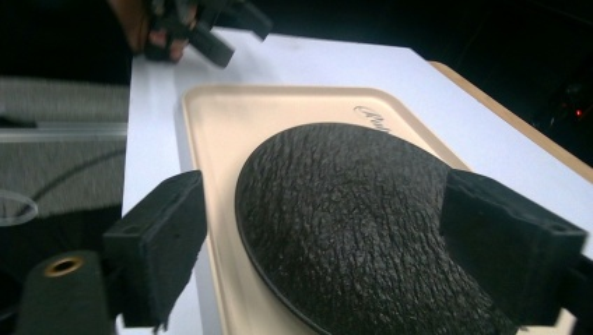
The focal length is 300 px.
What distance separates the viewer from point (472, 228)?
80 mm

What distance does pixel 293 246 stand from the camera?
0.640ft

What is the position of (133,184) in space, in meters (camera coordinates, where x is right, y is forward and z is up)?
(-0.119, 0.223, -0.012)

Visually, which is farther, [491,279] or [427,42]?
[427,42]

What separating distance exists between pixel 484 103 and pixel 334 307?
1.488 ft

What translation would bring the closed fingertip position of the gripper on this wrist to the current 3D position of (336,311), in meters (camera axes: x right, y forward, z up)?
(0.014, 0.059, -0.073)

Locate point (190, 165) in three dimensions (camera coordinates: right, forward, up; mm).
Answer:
(-84, 246, 2)

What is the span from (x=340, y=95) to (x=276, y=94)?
0.086m

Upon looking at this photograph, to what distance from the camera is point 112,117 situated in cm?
123.7

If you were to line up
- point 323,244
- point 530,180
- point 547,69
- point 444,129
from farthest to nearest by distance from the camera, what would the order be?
point 547,69 > point 444,129 > point 530,180 > point 323,244

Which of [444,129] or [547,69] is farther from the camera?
[547,69]

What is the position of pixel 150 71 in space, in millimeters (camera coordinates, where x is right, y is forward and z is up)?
(-164, 343, 110)

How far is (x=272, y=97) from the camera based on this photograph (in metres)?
0.354

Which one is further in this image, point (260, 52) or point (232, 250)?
point (260, 52)

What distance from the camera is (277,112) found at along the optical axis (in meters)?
0.335

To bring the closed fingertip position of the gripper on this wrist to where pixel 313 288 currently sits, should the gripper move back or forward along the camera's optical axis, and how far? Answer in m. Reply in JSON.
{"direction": "forward", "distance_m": 0.066}

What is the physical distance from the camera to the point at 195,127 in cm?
28.4

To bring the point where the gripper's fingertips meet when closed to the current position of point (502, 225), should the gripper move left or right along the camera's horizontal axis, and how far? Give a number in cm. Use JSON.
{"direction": "right", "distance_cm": 3.9}

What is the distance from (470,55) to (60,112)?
1.734 m

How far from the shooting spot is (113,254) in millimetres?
60

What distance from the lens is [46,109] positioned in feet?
3.876

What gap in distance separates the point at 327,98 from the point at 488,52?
4.159 ft

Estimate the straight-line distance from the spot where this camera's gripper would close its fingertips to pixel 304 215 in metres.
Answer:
0.111

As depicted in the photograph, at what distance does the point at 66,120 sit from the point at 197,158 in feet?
4.048

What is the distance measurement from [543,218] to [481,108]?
47.5 cm

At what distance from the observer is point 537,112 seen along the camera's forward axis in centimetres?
124.4

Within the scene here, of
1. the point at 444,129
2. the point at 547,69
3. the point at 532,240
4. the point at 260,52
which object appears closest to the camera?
the point at 532,240
